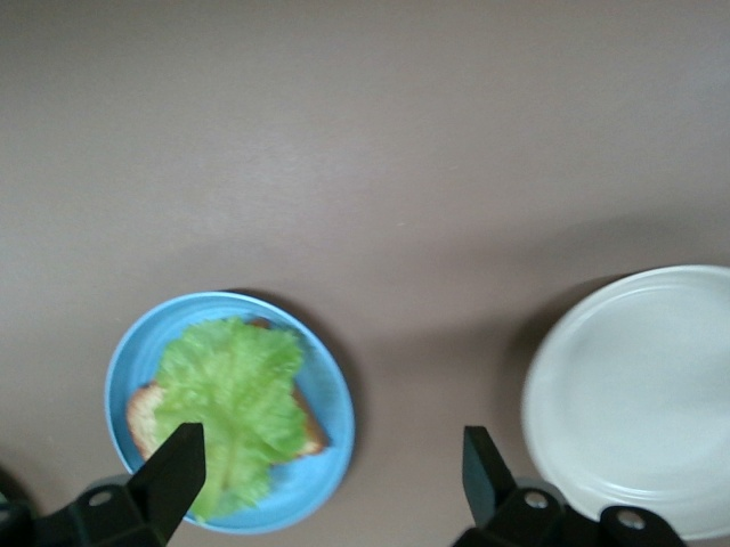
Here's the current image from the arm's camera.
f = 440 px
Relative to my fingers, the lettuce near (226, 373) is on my left.
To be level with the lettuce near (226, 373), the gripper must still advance 155 millimetres.
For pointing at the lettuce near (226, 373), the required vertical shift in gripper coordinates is down.
